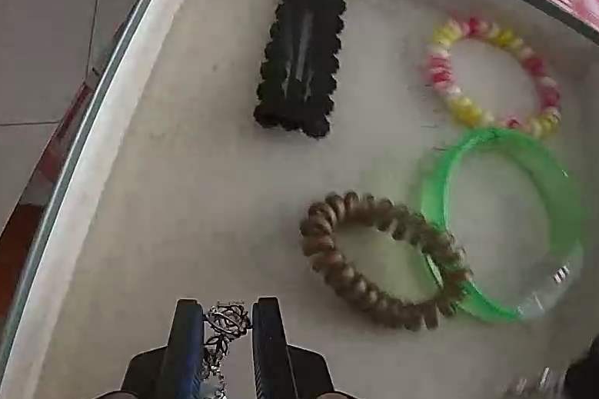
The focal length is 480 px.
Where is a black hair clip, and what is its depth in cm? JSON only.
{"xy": [302, 48], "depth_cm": 17.7}
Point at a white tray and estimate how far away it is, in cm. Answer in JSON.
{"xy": [174, 197], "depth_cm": 16.4}
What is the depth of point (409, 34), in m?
0.190
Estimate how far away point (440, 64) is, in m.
0.182
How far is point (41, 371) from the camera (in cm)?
14.3
